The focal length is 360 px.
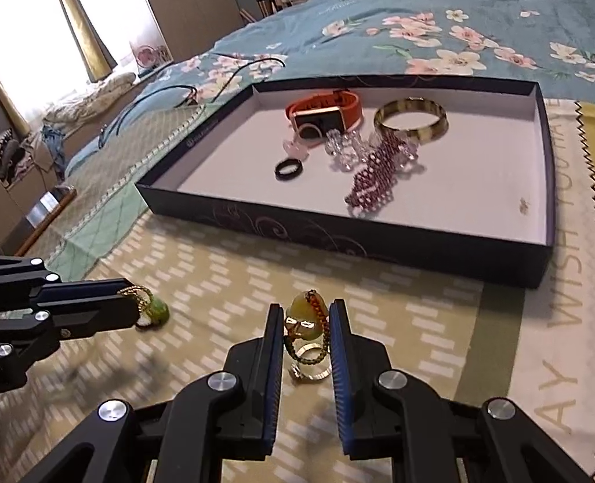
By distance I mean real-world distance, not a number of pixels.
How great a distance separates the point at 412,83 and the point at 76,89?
2574 mm

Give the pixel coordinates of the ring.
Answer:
(312, 376)

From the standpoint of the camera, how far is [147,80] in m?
2.13

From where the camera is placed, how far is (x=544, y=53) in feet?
1.75

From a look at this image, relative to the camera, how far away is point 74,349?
0.679 feet

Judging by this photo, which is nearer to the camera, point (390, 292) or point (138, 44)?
point (390, 292)

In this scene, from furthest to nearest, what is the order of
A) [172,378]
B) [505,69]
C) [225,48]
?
[225,48], [505,69], [172,378]

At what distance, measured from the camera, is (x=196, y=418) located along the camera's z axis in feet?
0.22

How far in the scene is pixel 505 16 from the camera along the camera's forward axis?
0.70 meters

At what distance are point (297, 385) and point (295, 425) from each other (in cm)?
2.0

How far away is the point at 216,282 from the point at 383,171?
13.1 cm

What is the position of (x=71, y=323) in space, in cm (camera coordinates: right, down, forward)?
(-10.5, 3.9, 13.9)

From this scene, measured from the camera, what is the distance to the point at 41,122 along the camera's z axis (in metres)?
1.79

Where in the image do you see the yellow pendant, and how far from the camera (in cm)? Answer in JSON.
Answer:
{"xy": [301, 319], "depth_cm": 12.4}

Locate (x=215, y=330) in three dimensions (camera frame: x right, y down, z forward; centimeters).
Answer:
(-4.6, 5.0, 19.1)

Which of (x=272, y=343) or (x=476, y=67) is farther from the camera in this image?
(x=476, y=67)

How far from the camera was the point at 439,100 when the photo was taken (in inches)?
10.93

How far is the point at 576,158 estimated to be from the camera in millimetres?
194

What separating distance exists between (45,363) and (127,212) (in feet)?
0.54
